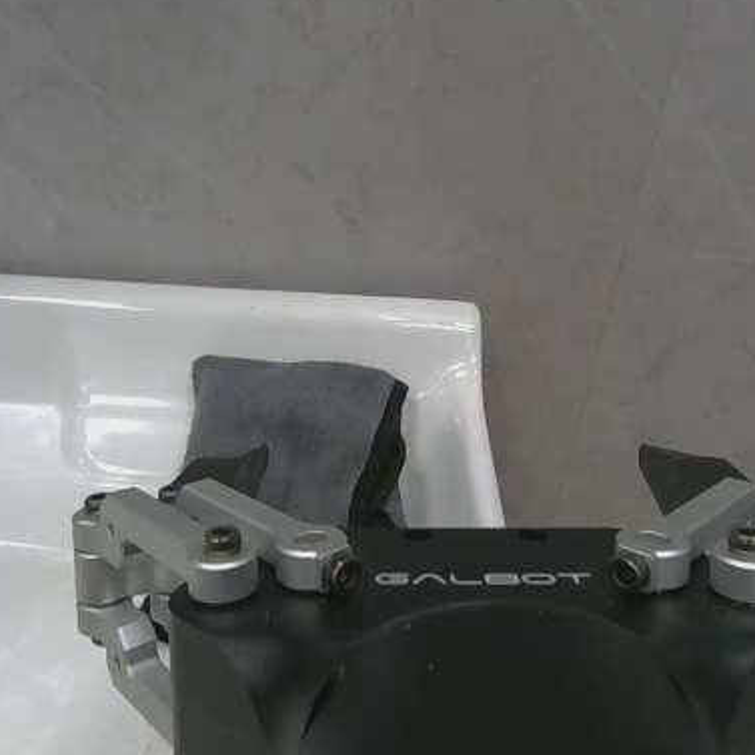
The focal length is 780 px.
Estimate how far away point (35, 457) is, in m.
0.40
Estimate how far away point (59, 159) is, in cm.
39.2
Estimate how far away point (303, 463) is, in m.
0.34
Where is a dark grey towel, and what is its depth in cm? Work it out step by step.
Position in the image: (299, 435)
Endpoints: (193, 426), (402, 452)
Span in pixels = √((402 − 193)² + (452 − 426)²) = 211 px
Real span ≈ 9.9 cm
Distance = focal length × real span / span in pixels = 780 × 9.9 / 211 = 36.6 cm
